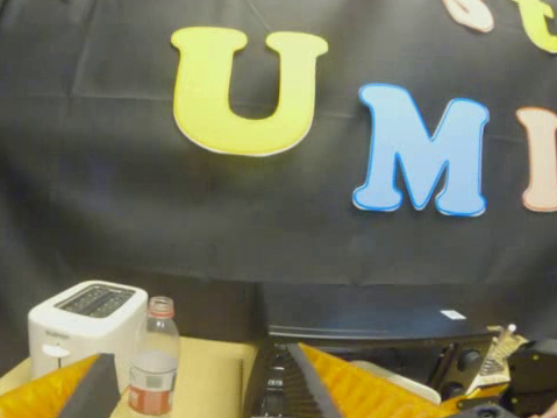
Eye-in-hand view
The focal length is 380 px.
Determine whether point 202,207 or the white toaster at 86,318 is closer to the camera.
white toaster at 86,318
